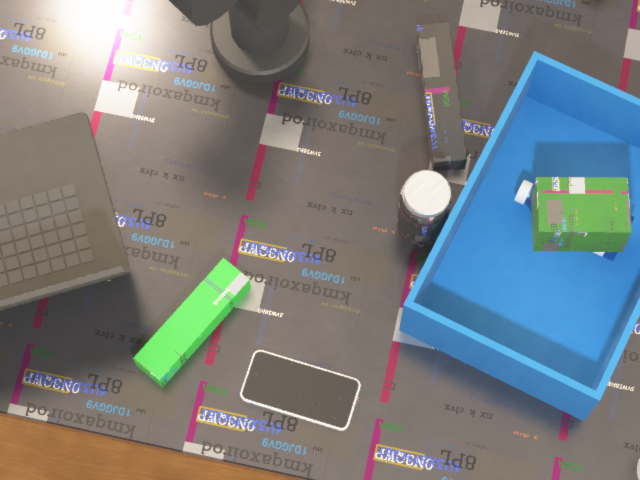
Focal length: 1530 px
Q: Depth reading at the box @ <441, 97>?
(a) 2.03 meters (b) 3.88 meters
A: (a)
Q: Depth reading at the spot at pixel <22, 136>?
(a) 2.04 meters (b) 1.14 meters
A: (a)
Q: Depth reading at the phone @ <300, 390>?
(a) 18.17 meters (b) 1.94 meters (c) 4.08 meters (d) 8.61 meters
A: (b)
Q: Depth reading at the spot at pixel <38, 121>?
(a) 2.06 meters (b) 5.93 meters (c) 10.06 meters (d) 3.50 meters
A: (a)
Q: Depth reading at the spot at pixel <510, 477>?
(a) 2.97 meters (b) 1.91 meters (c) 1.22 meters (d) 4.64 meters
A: (b)
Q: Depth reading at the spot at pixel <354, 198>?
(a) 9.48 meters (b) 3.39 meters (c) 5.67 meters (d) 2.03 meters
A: (d)
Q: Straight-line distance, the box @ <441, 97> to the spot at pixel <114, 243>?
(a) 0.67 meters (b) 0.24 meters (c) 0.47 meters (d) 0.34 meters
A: (c)
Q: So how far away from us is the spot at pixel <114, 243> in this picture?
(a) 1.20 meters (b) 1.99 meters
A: (b)
